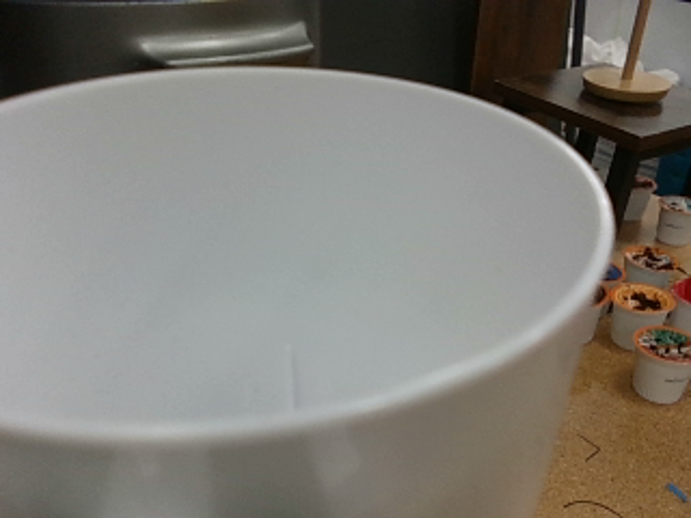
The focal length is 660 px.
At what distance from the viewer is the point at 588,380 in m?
0.519

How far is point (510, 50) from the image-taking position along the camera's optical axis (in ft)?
2.627

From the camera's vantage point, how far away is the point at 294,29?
21.0 cm

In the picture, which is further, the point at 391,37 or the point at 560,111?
the point at 391,37

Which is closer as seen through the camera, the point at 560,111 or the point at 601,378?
the point at 601,378

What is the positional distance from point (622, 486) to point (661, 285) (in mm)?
237

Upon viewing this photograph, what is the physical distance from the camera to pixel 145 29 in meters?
0.189

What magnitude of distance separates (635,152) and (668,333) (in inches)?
6.92

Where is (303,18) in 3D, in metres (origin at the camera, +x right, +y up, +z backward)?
(-0.017, 0.077, -0.214)

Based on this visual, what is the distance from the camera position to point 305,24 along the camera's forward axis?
8.42 inches

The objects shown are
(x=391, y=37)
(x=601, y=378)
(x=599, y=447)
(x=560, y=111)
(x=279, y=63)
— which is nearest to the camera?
(x=279, y=63)

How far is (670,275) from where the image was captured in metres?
0.600

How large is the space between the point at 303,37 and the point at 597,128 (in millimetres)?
473

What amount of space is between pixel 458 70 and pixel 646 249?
0.300 metres

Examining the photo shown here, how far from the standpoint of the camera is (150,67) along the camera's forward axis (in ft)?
0.626

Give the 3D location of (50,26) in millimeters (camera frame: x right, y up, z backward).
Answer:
(-86, 65, -188)

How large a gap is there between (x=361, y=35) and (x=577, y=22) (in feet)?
1.381

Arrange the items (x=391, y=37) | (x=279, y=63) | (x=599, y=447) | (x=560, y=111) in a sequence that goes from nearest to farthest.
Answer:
(x=279, y=63)
(x=599, y=447)
(x=560, y=111)
(x=391, y=37)

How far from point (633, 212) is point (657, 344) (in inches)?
11.44

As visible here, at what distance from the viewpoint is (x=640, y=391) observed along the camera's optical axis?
501mm

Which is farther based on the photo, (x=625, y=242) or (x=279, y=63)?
(x=625, y=242)

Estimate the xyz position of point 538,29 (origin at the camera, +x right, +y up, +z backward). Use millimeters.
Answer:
(226, 284, -824)

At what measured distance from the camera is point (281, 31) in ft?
0.679
